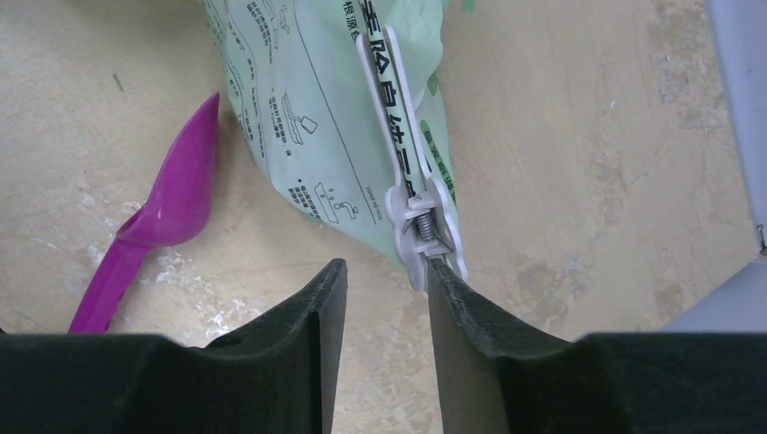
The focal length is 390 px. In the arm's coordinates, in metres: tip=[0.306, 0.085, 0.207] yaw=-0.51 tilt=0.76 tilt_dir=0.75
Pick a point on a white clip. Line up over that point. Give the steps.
White clip: pixel (427, 202)
Going straight down, the gripper lands at: (353, 230)
Error right in the image ≈ 0.016 m
Error up in the image ≈ 0.023 m
Image right, in the arm's axes = (cos(yaw), sin(yaw)) = (cos(-0.51), sin(-0.51)) = (0.873, -0.488)
Image up, in the arm's axes = (-sin(yaw), cos(yaw)) = (0.488, 0.873)
Move = error right × image right + error up × image up = 0.016 × (0.873, -0.488) + 0.023 × (0.488, 0.873) = (0.025, 0.012) m
New position = tip + move = (0.306, 0.085) + (0.025, 0.012) = (0.331, 0.097) m
Length of the move = √(0.025² + 0.012²) = 0.028 m
Lined up already (within 0.02 m)? 0.028 ≥ 0.02, so no
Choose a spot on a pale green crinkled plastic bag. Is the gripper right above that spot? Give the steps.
Pale green crinkled plastic bag: pixel (299, 95)
Going straight down, the gripper lands at: (353, 230)
Error right in the image ≈ -0.026 m
Error up in the image ≈ 0.068 m
Image right, in the arm's axes = (cos(yaw), sin(yaw)) = (cos(-0.51), sin(-0.51)) = (0.873, -0.488)
Image up, in the arm's axes = (-sin(yaw), cos(yaw)) = (0.488, 0.873)
Move = error right × image right + error up × image up = -0.026 × (0.873, -0.488) + 0.068 × (0.488, 0.873) = (0.010, 0.072) m
New position = tip + move = (0.306, 0.085) + (0.010, 0.072) = (0.316, 0.157) m
Length of the move = √(0.010² + 0.072²) = 0.073 m
Lined up (within 0.02 m)? 0.073 ≥ 0.02, so no
